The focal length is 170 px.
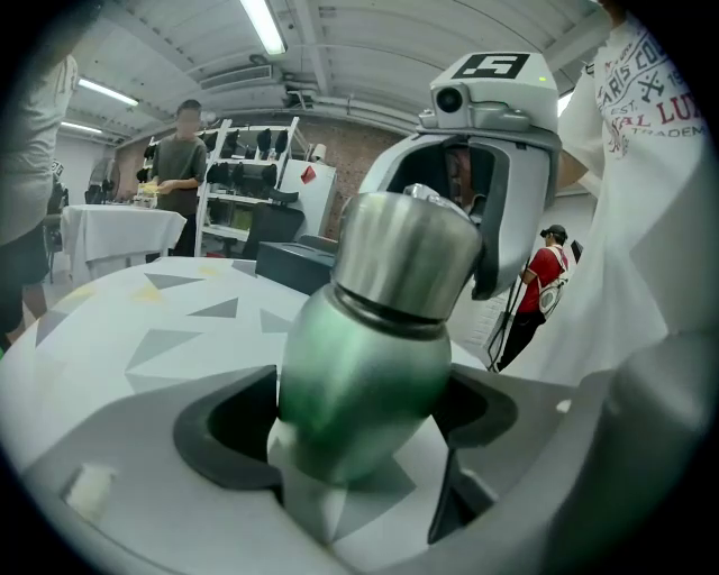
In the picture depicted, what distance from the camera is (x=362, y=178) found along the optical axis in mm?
2122

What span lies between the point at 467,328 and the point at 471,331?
8.8cm

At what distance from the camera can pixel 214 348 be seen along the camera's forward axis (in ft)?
0.41

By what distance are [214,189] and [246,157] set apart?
618 mm

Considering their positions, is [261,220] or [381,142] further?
[381,142]

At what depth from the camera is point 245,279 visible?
293mm

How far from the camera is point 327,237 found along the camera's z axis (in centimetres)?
232.1

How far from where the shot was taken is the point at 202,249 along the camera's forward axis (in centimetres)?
186.1

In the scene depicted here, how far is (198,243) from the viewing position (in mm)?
1679

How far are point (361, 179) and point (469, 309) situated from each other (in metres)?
2.38

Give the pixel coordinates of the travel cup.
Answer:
[361,382]

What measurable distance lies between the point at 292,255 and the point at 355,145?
2.54 metres

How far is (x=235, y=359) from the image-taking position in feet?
0.40

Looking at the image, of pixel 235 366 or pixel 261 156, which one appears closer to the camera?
pixel 235 366

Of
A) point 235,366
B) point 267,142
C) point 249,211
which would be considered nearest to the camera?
point 235,366

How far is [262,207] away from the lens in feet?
4.83

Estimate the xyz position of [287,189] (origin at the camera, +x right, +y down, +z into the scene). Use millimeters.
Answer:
(-708, -985, 1573)

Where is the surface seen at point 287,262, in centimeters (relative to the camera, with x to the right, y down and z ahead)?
(-13.1, -4.1, 31.3)
